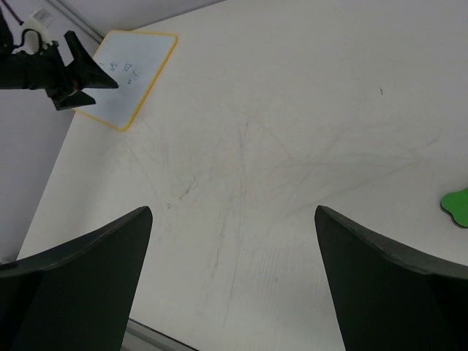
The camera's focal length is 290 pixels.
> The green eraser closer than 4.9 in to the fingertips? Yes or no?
no
